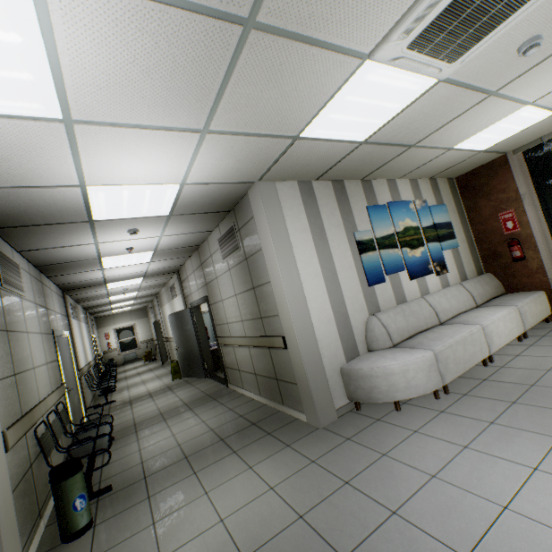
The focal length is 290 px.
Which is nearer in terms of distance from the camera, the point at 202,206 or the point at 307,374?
the point at 307,374

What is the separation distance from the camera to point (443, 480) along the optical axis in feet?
7.46

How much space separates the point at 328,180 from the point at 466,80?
2.05 m

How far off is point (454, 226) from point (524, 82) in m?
3.27

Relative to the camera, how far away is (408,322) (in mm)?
4405

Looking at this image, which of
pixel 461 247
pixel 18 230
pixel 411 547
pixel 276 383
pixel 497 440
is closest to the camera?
pixel 411 547

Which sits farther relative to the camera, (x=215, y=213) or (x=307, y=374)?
(x=215, y=213)

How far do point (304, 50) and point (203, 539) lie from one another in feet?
12.3

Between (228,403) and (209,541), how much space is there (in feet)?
10.6

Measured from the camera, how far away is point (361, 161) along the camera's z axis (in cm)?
410

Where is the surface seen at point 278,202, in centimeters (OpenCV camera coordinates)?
(4, -101, 395)

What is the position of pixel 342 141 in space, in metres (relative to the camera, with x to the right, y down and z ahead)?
(0.78, -1.59, 3.39)

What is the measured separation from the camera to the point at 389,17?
6.10 ft

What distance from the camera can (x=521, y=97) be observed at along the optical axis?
3.44 m

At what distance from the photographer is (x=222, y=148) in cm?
286

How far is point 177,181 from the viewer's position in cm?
327

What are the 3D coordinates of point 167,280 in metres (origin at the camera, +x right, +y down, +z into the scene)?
(-3.89, 0.16, 10.25)

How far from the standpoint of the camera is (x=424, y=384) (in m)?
3.47

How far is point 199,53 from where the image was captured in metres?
1.75

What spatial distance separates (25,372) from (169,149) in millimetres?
3199

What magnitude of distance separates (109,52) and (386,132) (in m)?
2.93

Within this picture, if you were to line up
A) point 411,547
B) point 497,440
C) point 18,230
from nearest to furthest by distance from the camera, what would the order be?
point 411,547 < point 497,440 < point 18,230

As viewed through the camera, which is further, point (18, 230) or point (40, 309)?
point (40, 309)
